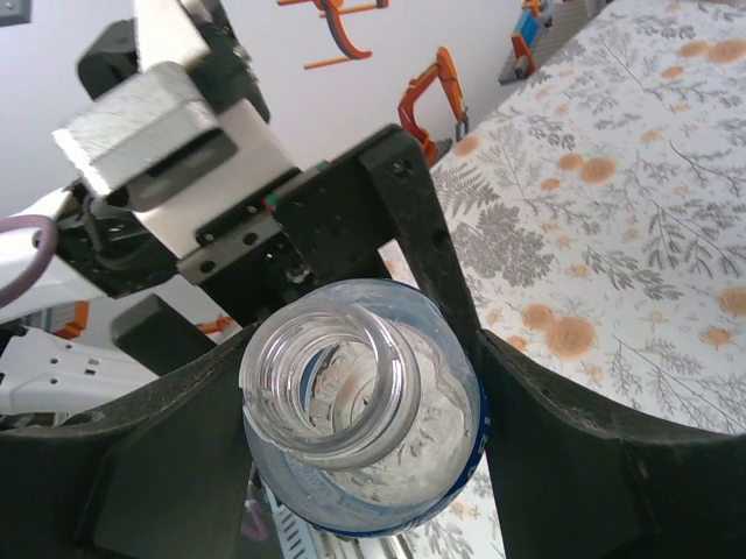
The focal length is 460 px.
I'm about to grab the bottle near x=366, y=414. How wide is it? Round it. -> 6 centimetres
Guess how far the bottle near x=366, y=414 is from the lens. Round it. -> 10 centimetres
